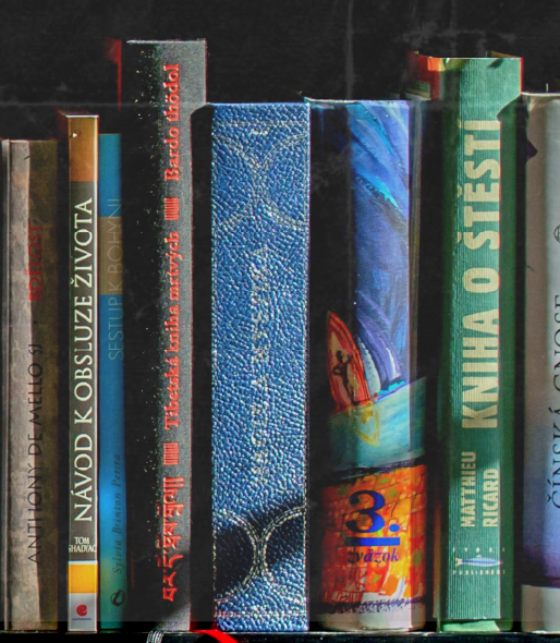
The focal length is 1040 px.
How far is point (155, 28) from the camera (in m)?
0.414
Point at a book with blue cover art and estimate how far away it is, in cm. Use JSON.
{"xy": [367, 366], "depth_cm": 40.4}
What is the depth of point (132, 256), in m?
0.403
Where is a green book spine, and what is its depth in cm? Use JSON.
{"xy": [478, 340], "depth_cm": 40.3}
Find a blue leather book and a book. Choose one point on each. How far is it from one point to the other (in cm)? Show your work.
Blue leather book: pixel (259, 365), depth ≈ 40.2 cm
Book: pixel (158, 324), depth ≈ 40.3 cm
Gap in the image plane ≈ 4.3 cm
Depth gap = 40.3 - 40.2 = 0.1 cm
Distance = sqrt(gap in the image plane^2 + depth gap^2) = sqrt(4.3^2 + 0.1^2) = 4.3 cm
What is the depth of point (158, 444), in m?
0.404
